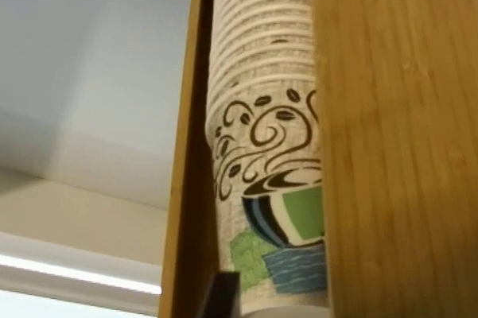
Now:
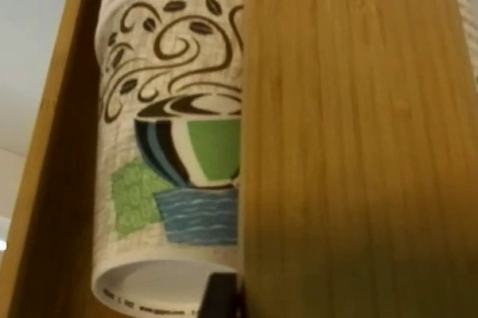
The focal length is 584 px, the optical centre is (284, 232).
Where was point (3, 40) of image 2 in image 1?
[113, 105]
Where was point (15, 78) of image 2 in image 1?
[123, 135]
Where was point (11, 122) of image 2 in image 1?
[121, 173]
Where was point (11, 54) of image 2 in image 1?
[120, 116]
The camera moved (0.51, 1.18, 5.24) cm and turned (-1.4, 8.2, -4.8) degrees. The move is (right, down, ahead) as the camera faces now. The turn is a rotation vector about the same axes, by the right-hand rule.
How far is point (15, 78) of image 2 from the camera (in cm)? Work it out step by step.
Same point in image 1: (123, 135)
Lens distortion: small
Without the rotation = (123, 135) rotated by (1.4, -8.2, 4.8) degrees = (38, 97)
Shift in x = 38 − 15 = 23 px
Pixels from centre = 38 − 284 = -246 px
Depth = (focal length × move right − pixels from centre × move ahead) ÷ shift = (584 × 0.51 − (-246) × 5.24) ÷ 23 = (297.84 − (-1289.04)) ÷ 23 = 1586.88 ÷ 23 = 69.0 cm
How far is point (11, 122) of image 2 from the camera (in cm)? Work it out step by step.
Same point in image 1: (121, 173)
Lens distortion: small
Without the rotation = (121, 173) rotated by (1.4, -8.2, 4.8) degrees = (32, 137)
Shift in x = 32 − 11 = 21 px
Pixels from centre = 32 − 284 = -252 px
Depth = (focal length × move right − pixels from centre × move ahead) ÷ shift = (584 × 0.51 − (-252) × 5.24) ÷ 21 = (297.84 − (-1320.48)) ÷ 21 = 1618.32 ÷ 21 = 77.1 cm
